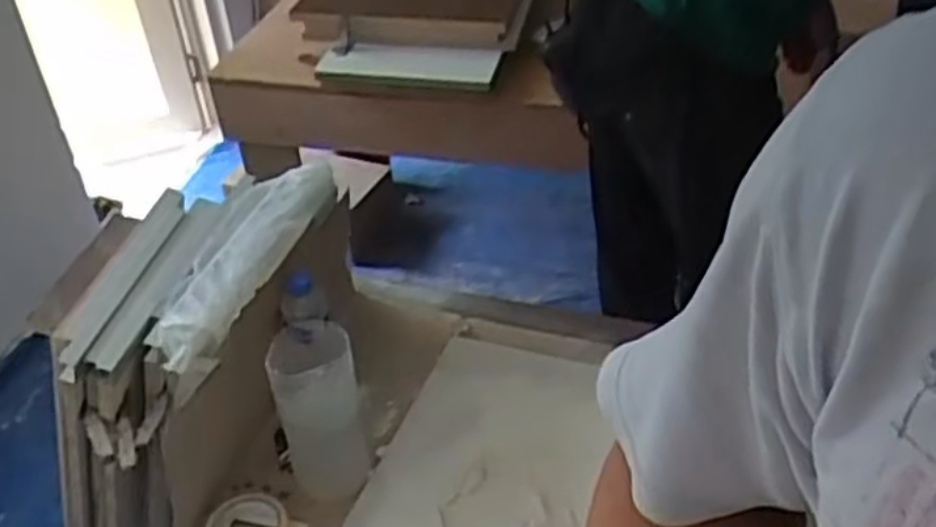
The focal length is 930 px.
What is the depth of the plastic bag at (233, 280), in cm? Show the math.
Endpoints: (319, 161), (165, 370)
Physical size ≈ 34.4 cm
Apparent size = √((319 - 165)² + (370 - 161)²) = 260 px
Depth = focal length · physical size / apparent size = 930 · 34.4 / 260 = 123.0 cm
